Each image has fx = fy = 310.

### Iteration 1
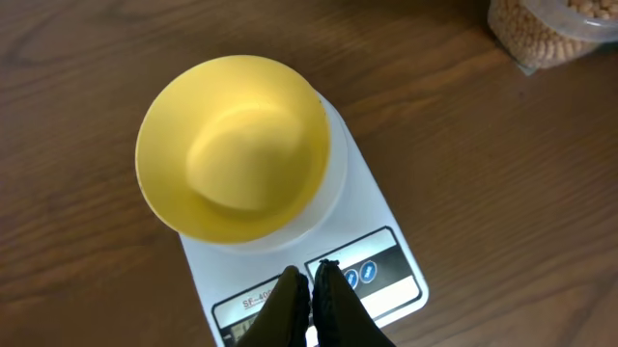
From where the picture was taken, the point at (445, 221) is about 245 mm away.

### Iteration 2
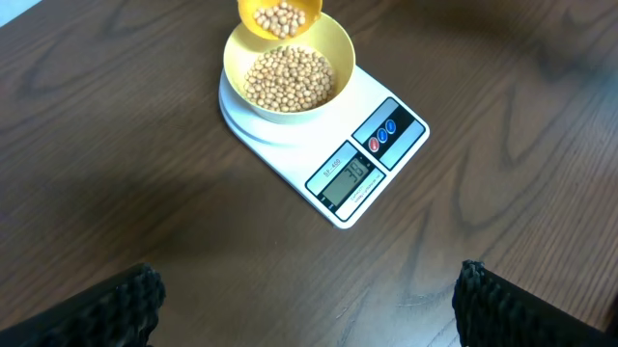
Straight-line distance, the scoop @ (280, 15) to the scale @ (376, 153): 159 mm.
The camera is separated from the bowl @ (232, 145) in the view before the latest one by 223 mm.
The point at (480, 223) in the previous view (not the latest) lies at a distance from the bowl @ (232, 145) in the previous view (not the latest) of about 198 mm.
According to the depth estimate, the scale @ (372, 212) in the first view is 229 mm from the camera.
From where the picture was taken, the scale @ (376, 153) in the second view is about 325 mm away.
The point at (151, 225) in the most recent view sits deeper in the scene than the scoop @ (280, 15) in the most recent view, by 50 mm.
